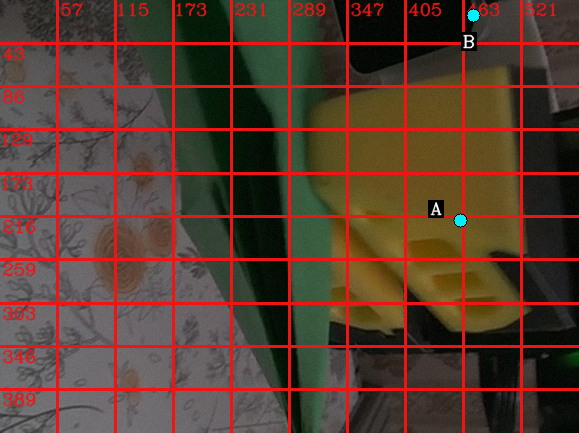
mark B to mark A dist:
3.7 inches
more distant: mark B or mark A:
Mark B
